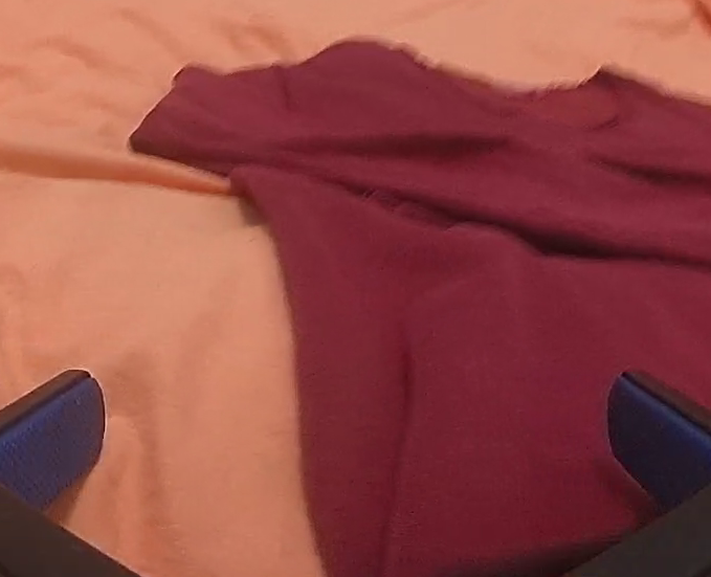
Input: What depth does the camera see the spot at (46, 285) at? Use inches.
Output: About 7.5in.
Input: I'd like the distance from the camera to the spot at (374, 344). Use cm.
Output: About 19.8cm.
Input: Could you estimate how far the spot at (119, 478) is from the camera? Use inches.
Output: About 5.9in.
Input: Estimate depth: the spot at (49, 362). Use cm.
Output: About 16.8cm.
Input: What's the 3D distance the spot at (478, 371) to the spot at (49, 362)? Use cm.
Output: About 9.8cm.
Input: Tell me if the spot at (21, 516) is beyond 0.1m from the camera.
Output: No.
